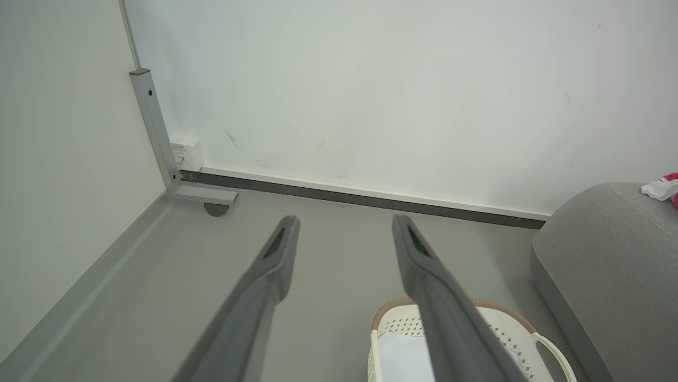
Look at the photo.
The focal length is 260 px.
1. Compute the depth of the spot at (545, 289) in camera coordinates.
62.5 centimetres
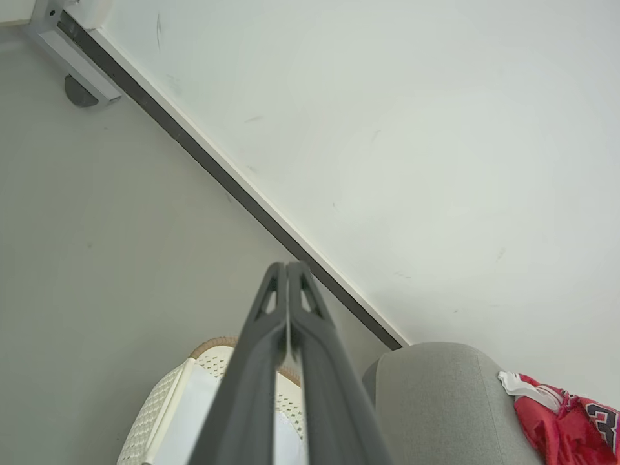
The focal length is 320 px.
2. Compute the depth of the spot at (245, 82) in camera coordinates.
67.6 centimetres
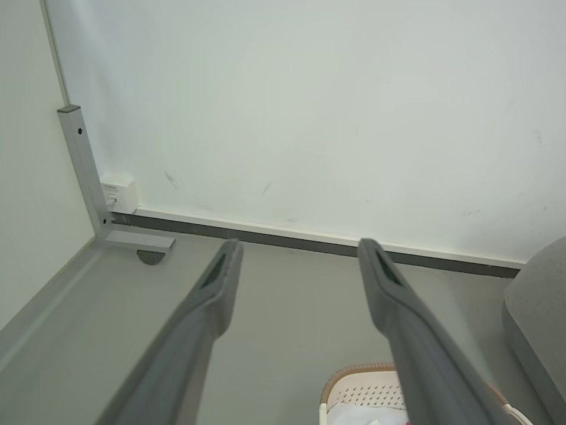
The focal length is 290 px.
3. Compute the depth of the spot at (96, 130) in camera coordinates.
75.3 centimetres
